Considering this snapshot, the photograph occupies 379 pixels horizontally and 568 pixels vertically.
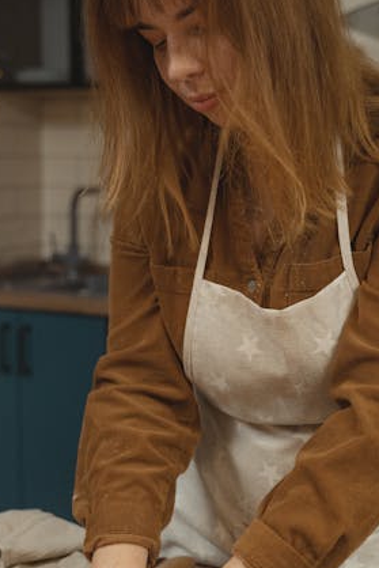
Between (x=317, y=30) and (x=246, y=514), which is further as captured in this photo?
(x=246, y=514)

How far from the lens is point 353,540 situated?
0.96 meters

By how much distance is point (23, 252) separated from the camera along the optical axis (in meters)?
3.30

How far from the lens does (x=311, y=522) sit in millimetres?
937

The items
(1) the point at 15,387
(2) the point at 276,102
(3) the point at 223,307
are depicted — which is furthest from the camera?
(1) the point at 15,387

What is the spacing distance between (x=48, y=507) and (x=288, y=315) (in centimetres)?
183

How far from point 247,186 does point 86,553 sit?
1.51 ft

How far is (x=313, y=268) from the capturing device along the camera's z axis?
1.14m

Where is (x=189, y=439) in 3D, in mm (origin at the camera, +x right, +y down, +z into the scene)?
(0, 189, 1210)

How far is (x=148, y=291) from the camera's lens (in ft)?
4.04

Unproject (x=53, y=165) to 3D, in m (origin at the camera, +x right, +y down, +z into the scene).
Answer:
(-0.45, -0.39, 3.33)

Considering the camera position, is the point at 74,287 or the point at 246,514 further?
the point at 74,287

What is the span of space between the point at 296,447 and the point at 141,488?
8.7 inches

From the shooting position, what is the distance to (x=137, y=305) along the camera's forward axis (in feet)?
4.04

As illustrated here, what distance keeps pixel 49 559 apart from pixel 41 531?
3 cm

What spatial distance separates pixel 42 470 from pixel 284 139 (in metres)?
1.98

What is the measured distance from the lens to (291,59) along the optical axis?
972 mm

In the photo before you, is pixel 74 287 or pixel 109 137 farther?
pixel 74 287

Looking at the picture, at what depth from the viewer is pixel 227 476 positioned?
1.28 metres

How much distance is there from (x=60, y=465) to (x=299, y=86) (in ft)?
6.44

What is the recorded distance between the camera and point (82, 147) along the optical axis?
3266 millimetres

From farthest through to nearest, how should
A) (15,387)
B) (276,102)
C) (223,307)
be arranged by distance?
1. (15,387)
2. (223,307)
3. (276,102)

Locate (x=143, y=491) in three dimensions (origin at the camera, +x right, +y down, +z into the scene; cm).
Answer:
(-5, 23, 109)
